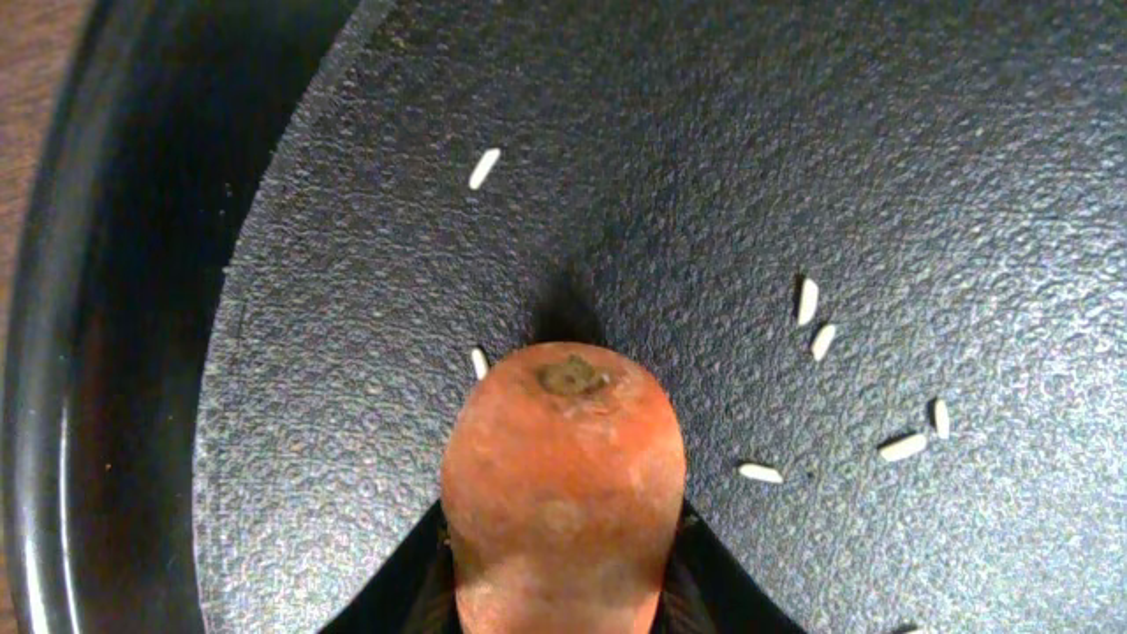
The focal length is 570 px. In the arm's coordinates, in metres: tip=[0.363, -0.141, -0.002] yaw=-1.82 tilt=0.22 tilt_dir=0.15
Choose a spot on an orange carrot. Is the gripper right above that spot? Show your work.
Orange carrot: pixel (566, 449)
Spot straight below the gripper: (559, 521)
Offset right in the image ≈ 0.003 m
Offset up in the image ≈ 0.022 m
Image right, in the arm's axes = (cos(yaw), sin(yaw)) = (cos(-1.82), sin(-1.82)) = (-0.247, -0.969)
Image up, in the arm's axes = (-sin(yaw), cos(yaw)) = (0.969, -0.247)
Move = offset right × image right + offset up × image up = 0.003 × (-0.247, -0.969) + 0.022 × (0.969, -0.247) = (0.021, -0.008) m
New position = tip + move = (0.363, -0.141) + (0.021, -0.008) = (0.384, -0.149) m
Distance to move = √(0.021² + (-0.008)²) = 0.022 m
Lined up (within 0.02 m)? 0.022 ≥ 0.02, so no
